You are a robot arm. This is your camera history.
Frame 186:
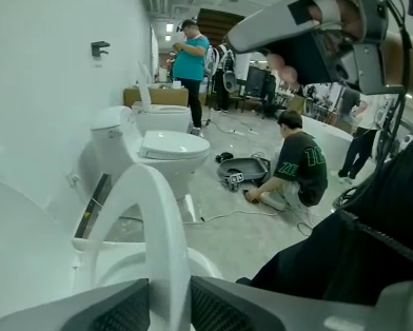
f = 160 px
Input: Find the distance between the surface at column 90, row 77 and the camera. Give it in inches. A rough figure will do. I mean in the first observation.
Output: 36 inches
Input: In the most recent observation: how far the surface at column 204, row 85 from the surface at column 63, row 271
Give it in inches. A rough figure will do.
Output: 176 inches
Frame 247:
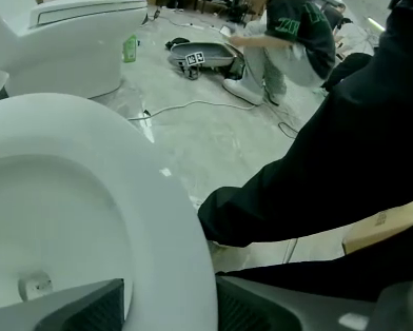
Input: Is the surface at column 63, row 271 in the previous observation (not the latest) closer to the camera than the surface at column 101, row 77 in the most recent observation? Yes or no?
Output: yes
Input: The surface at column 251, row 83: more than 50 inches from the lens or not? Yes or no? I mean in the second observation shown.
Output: no
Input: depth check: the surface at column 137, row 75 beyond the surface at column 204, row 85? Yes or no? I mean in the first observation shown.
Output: no
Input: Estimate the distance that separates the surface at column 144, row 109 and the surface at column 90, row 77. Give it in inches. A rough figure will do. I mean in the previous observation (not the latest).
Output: 27 inches
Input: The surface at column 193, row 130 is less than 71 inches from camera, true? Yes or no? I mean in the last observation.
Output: yes
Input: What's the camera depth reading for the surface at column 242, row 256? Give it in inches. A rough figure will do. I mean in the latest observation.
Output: 21 inches
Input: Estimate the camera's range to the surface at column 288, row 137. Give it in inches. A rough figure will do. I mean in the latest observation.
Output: 39 inches
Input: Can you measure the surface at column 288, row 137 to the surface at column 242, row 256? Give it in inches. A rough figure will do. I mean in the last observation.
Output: 30 inches
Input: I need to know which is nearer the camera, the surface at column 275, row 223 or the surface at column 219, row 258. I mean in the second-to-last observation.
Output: the surface at column 219, row 258
